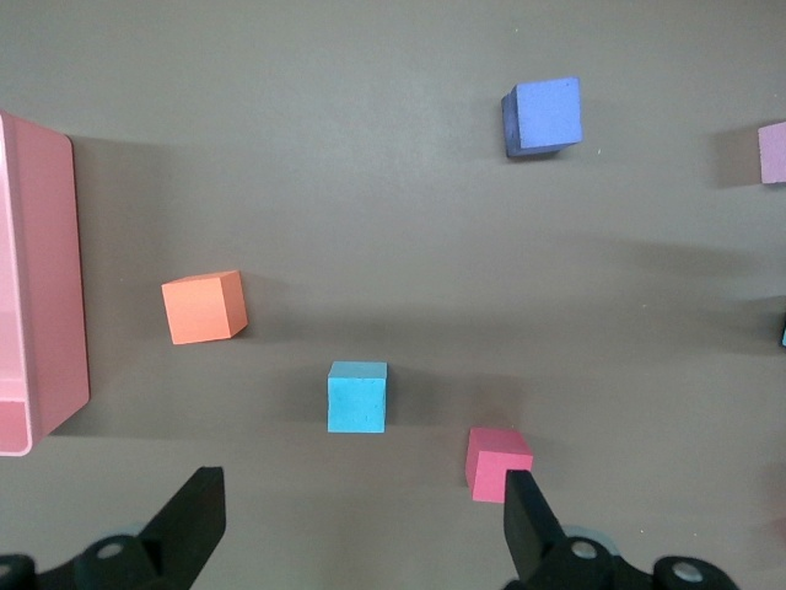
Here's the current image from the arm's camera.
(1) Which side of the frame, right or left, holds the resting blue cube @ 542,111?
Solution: right
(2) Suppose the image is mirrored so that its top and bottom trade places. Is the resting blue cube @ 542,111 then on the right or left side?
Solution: right
